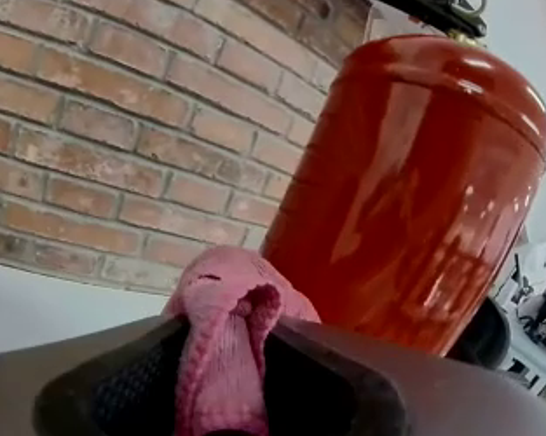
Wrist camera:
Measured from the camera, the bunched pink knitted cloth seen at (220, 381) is 8 cm away.
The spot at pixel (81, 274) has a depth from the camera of 39 cm.
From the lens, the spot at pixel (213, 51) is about 36 cm away.
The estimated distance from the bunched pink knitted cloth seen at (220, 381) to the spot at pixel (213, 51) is 42 cm.
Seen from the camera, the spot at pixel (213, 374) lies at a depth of 8 cm.
